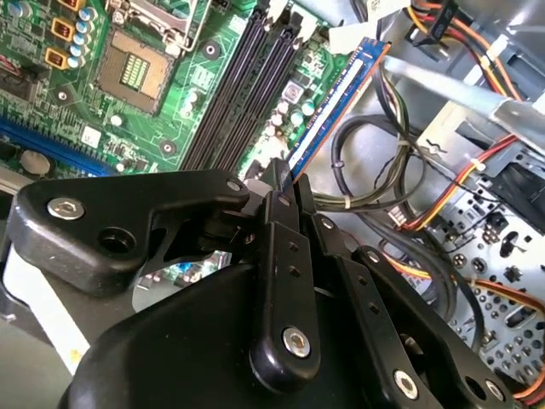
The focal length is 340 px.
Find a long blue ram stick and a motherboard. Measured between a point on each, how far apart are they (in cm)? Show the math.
Long blue ram stick: at (354, 78), depth ≈ 14.2 cm
Motherboard: at (117, 87), depth ≈ 22.3 cm
Gap across the image ≈ 14.0 cm
Depth gap = 22.3 - 14.2 = 8.1 cm
Straight-line distance = sqrt(gap across the image^2 + depth gap^2) = sqrt(14.0^2 + 8.1^2) = 16.2 cm
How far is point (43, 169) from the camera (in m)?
0.247
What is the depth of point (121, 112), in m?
0.234
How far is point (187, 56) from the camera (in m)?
0.217
